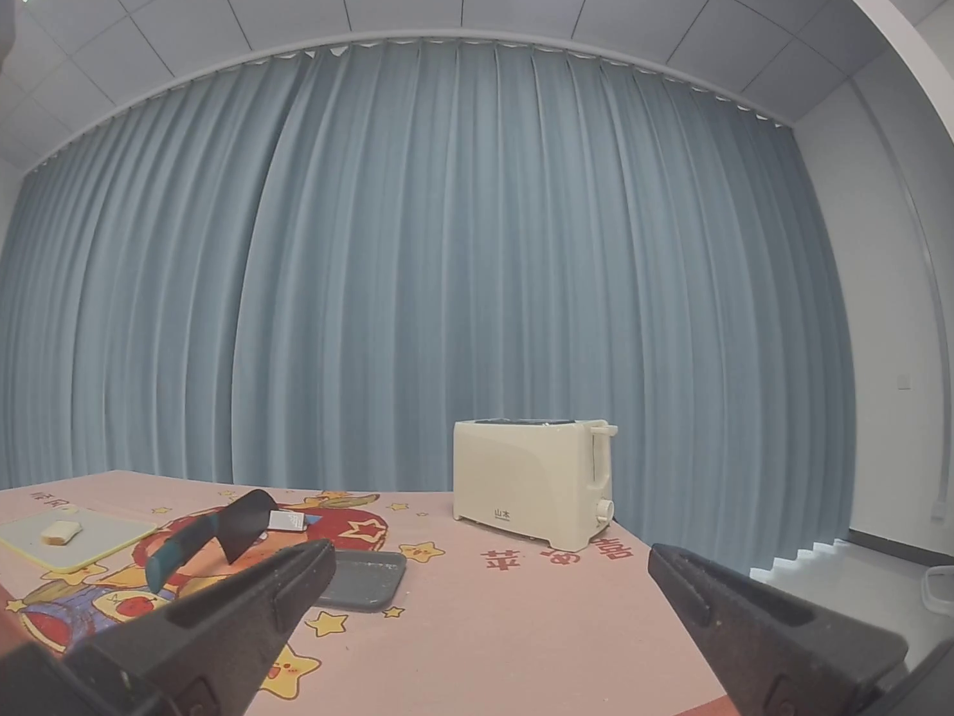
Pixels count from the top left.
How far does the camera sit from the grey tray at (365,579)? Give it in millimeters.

303 mm

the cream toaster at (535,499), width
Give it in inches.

6.2 in

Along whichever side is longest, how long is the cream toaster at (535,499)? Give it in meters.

0.237 m

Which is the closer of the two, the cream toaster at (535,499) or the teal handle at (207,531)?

the teal handle

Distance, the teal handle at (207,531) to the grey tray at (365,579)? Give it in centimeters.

17.9 cm

